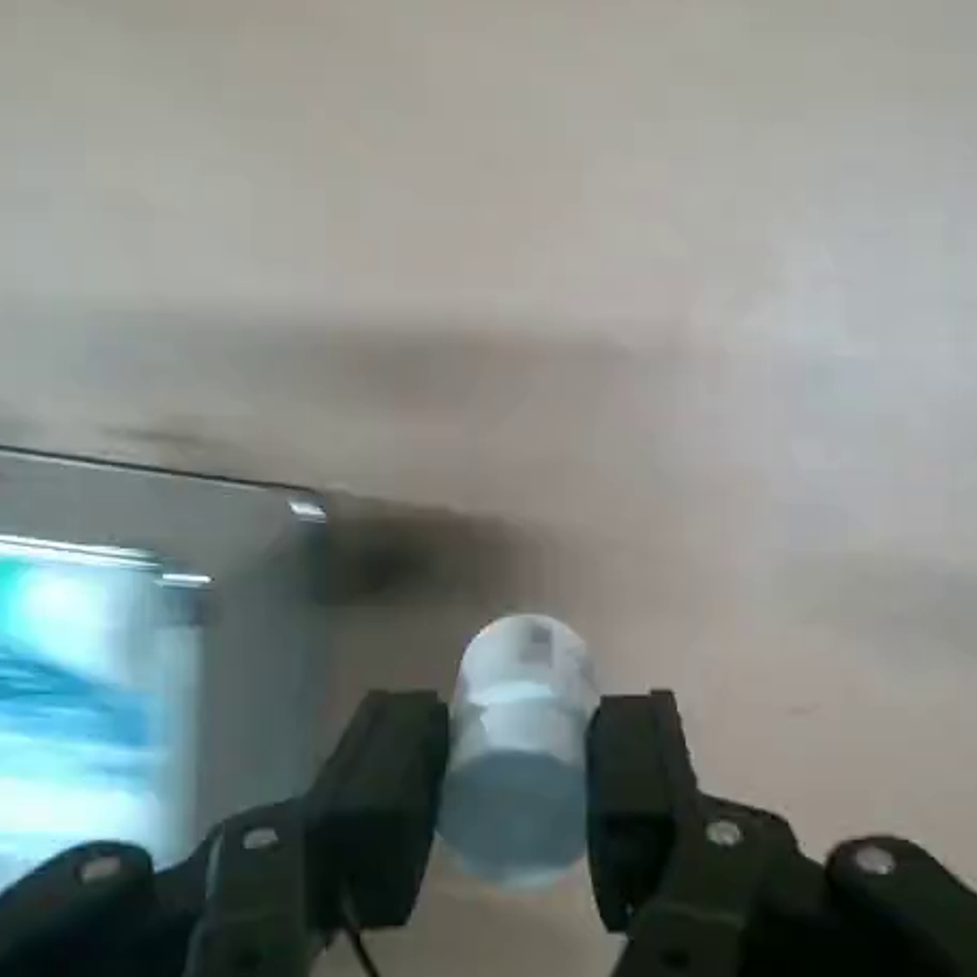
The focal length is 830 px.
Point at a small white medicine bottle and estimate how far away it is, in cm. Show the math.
Pixel: (528, 675)
Edge pixels: (450, 743), (585, 754)
Size in pixels = sqrt((585 - 450)**2 + (754 - 743)**2) = 135 px
True size ~ 2.1 cm
Depth = focal length * true size / size in pixels = 830 * 2.1 / 135 = 12.9 cm
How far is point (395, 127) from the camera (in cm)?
30.2
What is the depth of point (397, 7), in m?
0.295
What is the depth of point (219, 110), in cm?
30.3
